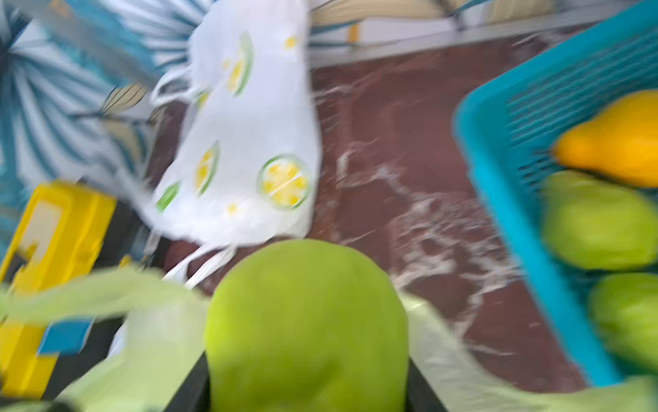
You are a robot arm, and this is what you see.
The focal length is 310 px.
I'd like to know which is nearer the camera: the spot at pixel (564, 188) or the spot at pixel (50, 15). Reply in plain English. The spot at pixel (564, 188) is nearer.
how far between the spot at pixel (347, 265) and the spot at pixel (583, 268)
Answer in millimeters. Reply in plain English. I'd say 310 millimeters.
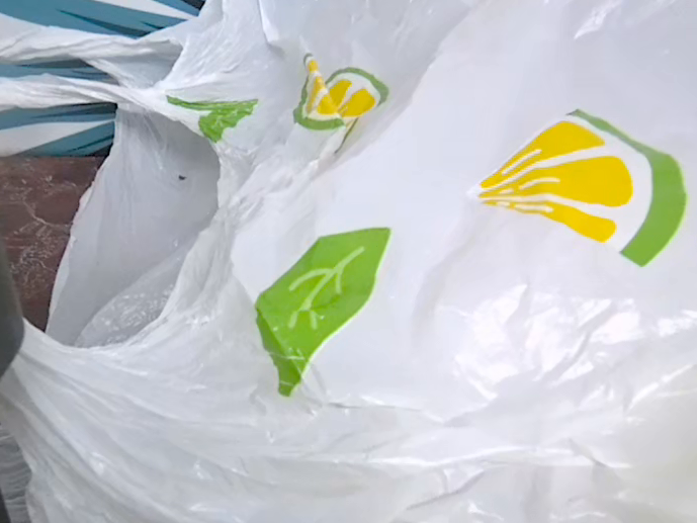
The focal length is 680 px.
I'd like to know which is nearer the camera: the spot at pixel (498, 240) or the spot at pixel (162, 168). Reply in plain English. The spot at pixel (498, 240) is nearer.
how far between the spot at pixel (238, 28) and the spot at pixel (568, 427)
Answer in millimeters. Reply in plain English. I'd say 259 millimeters.
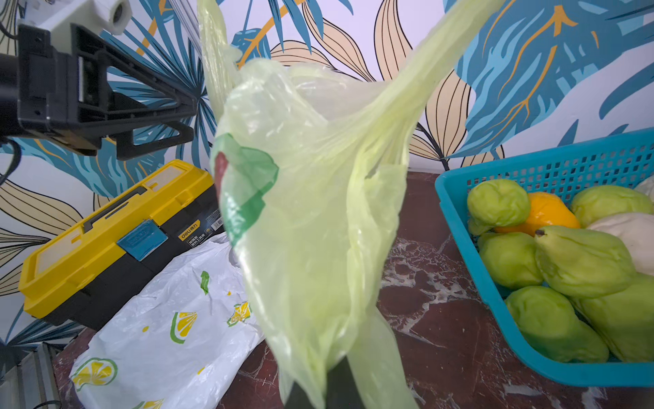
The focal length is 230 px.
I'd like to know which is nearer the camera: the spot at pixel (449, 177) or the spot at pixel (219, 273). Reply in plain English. The spot at pixel (449, 177) is nearer.
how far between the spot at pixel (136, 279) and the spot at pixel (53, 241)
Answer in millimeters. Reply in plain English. I'd say 180 millimeters.
